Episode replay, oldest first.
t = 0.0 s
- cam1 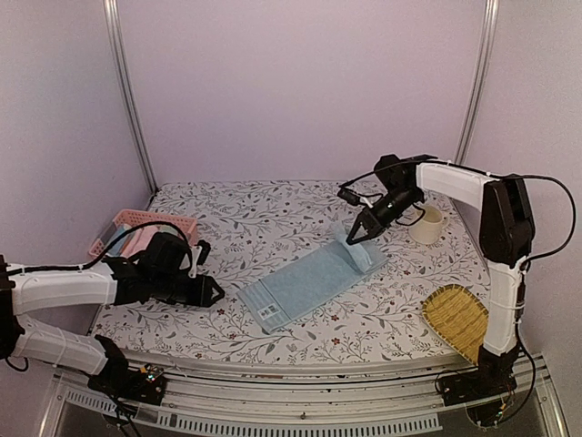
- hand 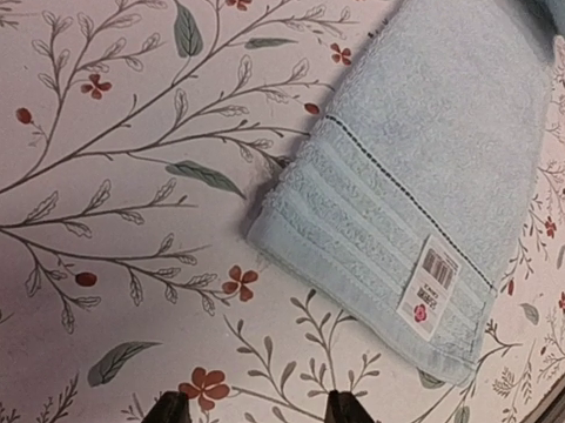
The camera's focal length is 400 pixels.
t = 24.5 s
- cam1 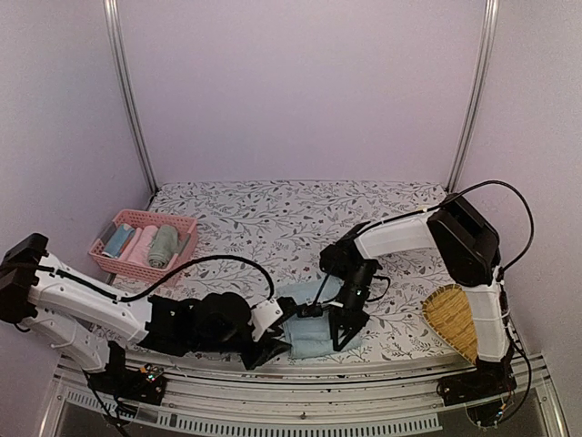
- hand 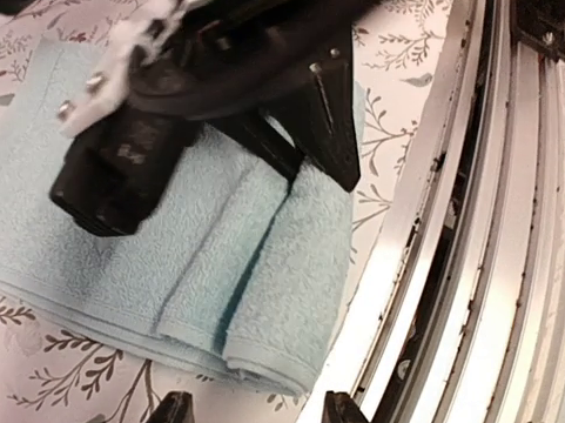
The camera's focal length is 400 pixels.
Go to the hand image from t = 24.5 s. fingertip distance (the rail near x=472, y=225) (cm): 16.8
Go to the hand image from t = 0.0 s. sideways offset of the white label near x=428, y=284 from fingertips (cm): right: 8.9
